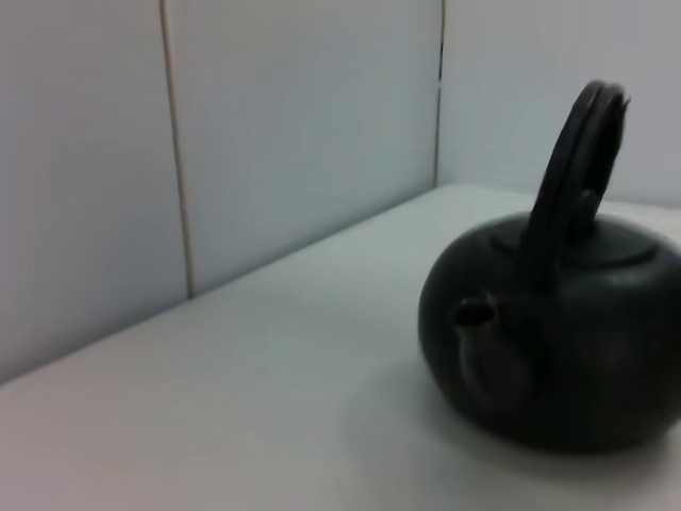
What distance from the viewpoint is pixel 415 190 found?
0.745 m

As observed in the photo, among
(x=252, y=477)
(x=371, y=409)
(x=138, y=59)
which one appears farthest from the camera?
(x=138, y=59)

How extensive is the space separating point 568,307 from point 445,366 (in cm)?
6.3

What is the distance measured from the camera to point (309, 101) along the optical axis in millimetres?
545

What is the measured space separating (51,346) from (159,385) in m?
0.080

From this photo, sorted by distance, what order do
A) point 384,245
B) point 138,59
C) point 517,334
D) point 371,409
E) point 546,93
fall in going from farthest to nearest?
1. point 546,93
2. point 384,245
3. point 138,59
4. point 371,409
5. point 517,334

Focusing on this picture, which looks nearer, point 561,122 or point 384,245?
point 384,245

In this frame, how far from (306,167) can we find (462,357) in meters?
0.342

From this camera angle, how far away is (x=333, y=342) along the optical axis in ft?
1.315

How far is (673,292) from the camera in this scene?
267 millimetres

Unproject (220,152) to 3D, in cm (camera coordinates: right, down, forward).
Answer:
(-8.1, -7.6, 47.0)

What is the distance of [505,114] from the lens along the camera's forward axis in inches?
28.27

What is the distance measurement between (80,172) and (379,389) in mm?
212

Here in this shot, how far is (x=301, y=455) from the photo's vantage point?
0.295 meters

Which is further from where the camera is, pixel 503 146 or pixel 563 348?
pixel 503 146

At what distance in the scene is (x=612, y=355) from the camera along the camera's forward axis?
0.256 metres

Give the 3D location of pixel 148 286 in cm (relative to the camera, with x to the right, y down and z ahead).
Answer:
(-12.5, 1.9, 43.9)

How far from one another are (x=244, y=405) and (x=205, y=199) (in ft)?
0.597

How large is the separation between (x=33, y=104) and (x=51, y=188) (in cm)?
4.7

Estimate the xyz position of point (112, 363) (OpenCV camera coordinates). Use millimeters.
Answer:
(-130, 62, 383)

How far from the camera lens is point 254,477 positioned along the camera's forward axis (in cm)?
28.2

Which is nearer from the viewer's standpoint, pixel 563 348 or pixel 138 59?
pixel 563 348

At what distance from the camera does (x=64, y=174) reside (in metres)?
0.372
